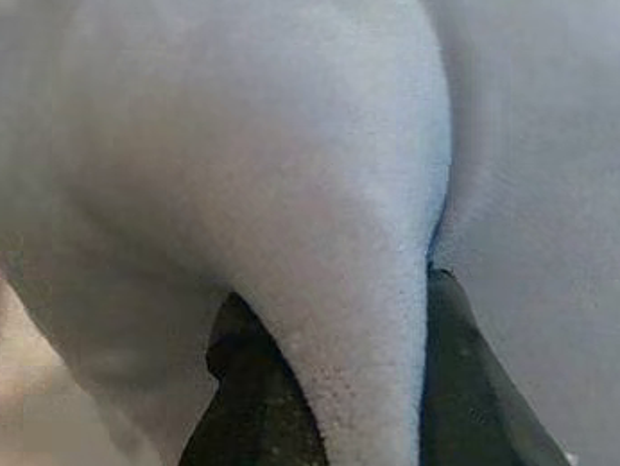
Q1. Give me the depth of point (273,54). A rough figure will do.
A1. 3 inches, roughly.

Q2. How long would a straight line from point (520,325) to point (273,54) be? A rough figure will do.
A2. Straight line: 2 inches.

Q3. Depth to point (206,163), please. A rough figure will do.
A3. 3 inches, roughly.

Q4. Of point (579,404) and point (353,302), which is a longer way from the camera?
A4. Point (579,404), I'd say.

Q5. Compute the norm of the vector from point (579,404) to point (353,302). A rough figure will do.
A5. I'd say 2 inches.

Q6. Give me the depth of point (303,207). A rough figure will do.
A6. About 3 inches.

